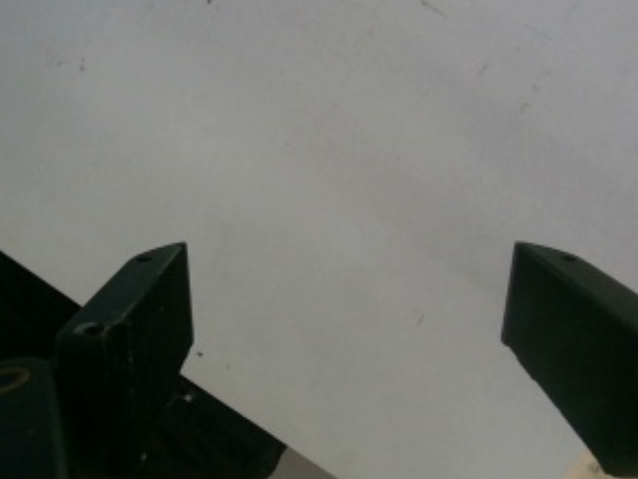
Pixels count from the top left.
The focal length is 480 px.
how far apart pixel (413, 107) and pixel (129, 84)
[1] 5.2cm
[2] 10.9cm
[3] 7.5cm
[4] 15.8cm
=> 4
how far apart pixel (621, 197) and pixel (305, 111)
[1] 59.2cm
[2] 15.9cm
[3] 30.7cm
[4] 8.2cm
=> 2
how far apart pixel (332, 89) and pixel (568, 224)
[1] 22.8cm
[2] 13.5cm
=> 2
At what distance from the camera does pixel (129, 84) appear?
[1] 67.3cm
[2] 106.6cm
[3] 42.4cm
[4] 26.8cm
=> 4
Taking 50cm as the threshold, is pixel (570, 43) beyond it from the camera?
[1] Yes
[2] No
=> 2
